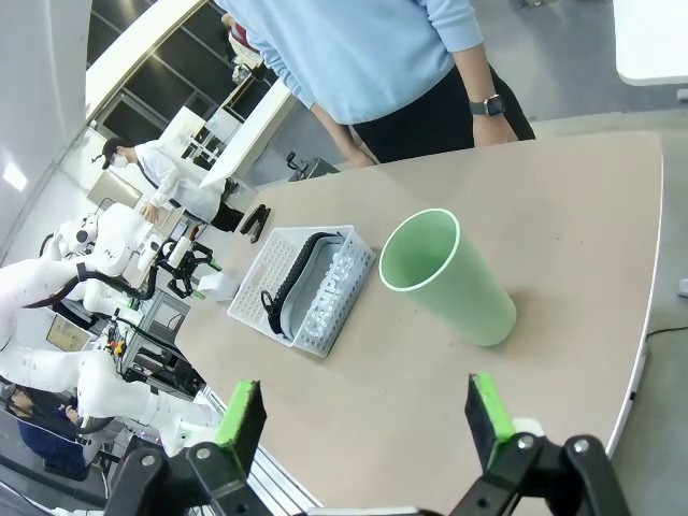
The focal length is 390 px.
Pick the nearer of the green cup and the white perforated basket.

the green cup

